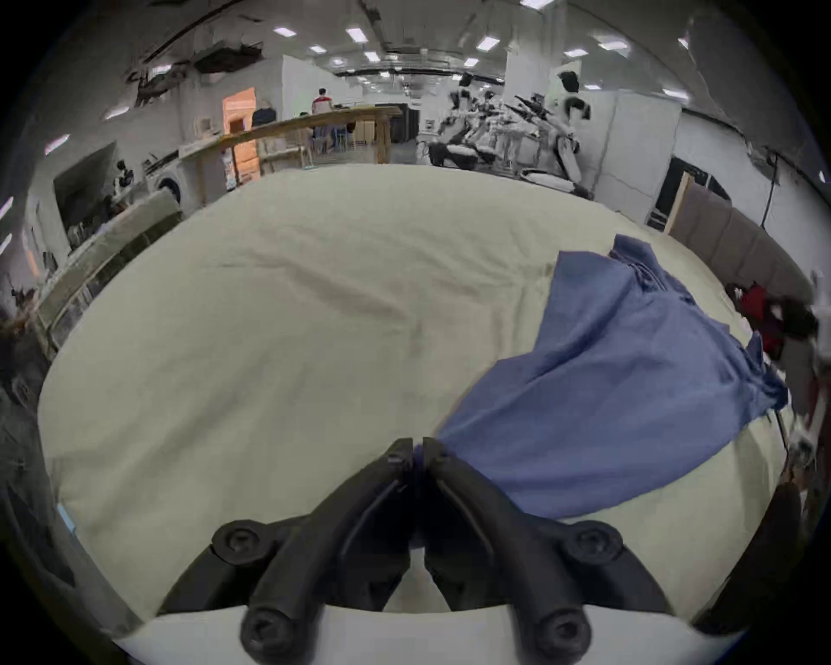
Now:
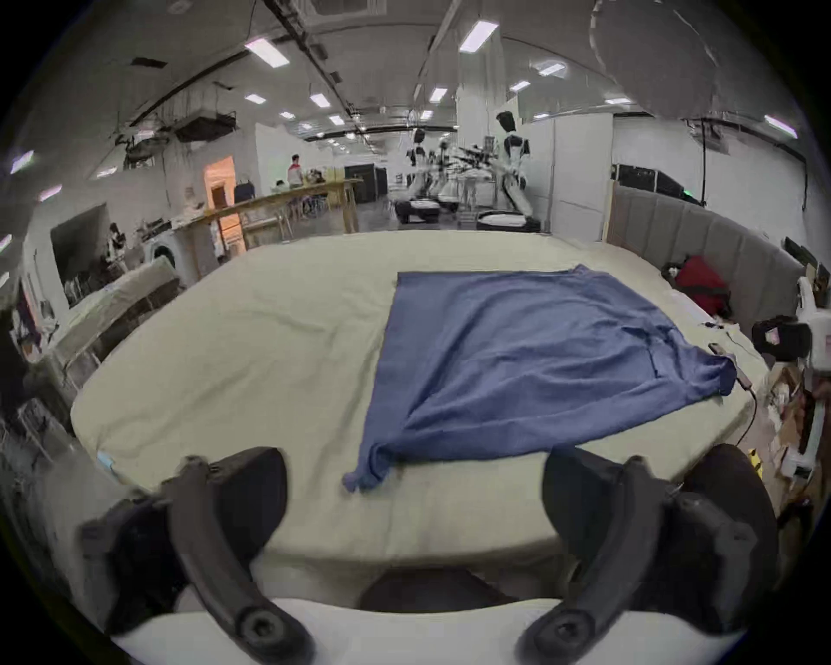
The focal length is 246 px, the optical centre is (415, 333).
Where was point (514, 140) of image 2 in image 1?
[577, 102]
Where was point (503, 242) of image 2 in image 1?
[579, 210]
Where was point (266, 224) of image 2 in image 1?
[285, 154]
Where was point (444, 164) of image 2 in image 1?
[489, 112]
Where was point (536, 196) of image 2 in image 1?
[586, 164]
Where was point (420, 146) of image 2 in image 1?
[465, 89]
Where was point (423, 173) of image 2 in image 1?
[464, 119]
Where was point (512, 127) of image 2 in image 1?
[575, 89]
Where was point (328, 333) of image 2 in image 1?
[390, 326]
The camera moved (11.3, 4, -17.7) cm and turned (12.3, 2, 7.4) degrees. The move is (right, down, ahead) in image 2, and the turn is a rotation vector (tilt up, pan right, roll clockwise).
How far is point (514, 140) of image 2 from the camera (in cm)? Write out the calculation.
In image 1: (577, 102)
Lens distortion: too large to triangulate
Depth: about 181.6 cm
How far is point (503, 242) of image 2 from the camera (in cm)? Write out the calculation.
In image 1: (579, 210)
Lens distortion: too large to triangulate
Depth: about 88.2 cm
